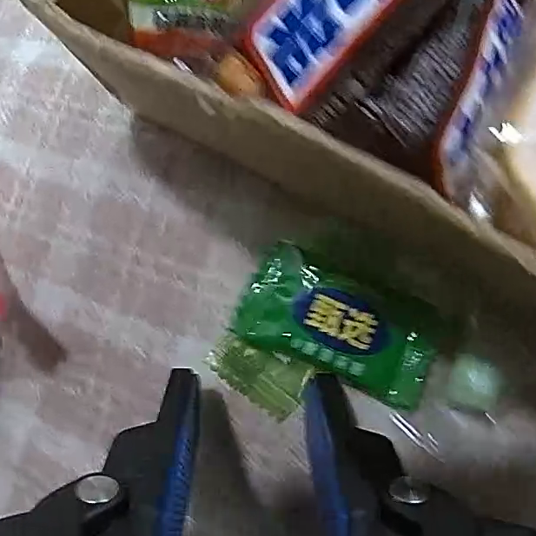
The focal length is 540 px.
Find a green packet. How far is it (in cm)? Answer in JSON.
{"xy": [361, 332], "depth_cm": 11.7}
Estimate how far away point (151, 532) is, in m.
0.073
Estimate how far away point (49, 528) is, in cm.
6.8
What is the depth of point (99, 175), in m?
0.148
